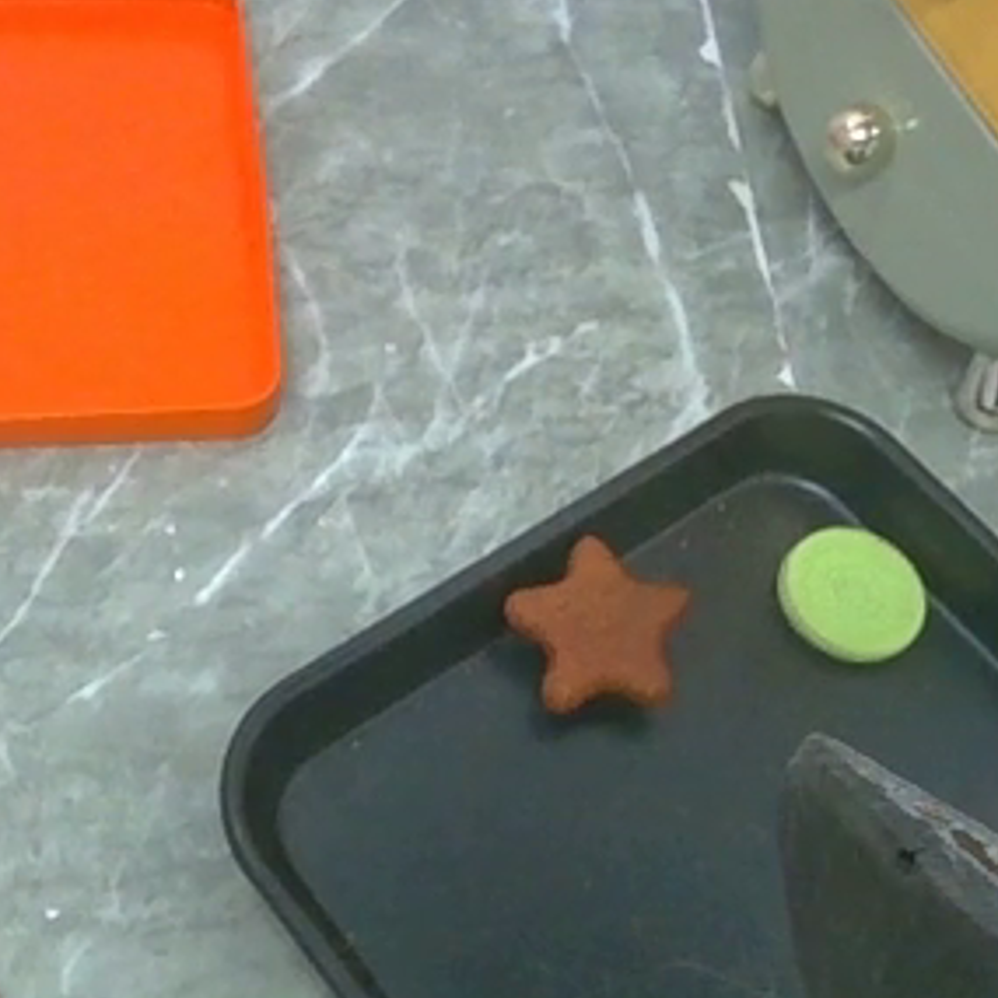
Input: Would cropping away the left half of this picture keep the round cookie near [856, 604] in view?
[a] no
[b] yes
Output: [b] yes
Input: Once the photo is flipped top to bottom, which side of the frame holds the round cookie, right or left?
[a] right
[b] left
Output: [a] right
